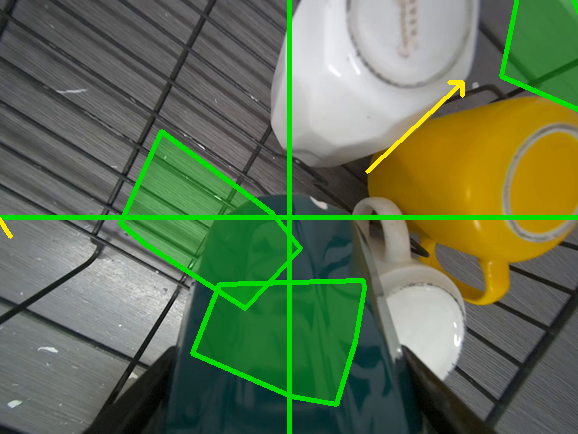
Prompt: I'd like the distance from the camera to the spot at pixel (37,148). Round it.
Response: about 19 centimeters

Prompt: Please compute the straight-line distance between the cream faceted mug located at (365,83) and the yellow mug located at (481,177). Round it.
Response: about 7 centimeters

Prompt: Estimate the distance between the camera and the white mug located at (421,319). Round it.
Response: about 14 centimeters

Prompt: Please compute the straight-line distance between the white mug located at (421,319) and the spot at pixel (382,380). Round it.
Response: about 9 centimeters

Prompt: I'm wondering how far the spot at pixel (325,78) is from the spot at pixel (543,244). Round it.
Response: about 13 centimeters

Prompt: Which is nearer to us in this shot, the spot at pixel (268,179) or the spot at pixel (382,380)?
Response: the spot at pixel (382,380)

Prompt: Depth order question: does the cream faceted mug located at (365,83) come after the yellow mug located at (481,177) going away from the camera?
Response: no

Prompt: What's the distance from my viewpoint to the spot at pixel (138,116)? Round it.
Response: about 20 centimeters

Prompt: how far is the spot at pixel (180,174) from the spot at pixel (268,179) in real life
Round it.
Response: about 8 centimeters

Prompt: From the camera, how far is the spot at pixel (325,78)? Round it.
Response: about 10 centimeters

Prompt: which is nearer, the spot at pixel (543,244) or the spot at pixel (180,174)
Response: the spot at pixel (543,244)

